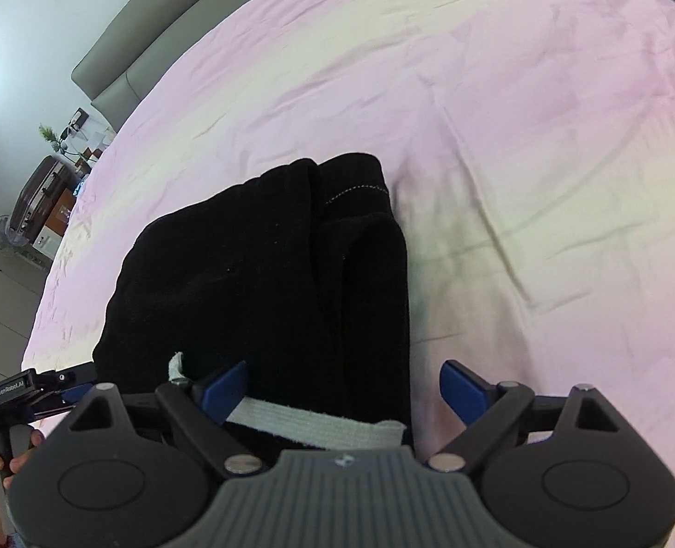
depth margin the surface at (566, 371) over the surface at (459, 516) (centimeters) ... 10
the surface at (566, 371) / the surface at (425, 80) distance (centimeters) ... 29
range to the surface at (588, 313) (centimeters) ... 15
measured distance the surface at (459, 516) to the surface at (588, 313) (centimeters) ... 16
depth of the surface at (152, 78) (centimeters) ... 103
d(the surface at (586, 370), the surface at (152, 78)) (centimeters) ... 147
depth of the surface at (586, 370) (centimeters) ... 14
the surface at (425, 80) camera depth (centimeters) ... 30
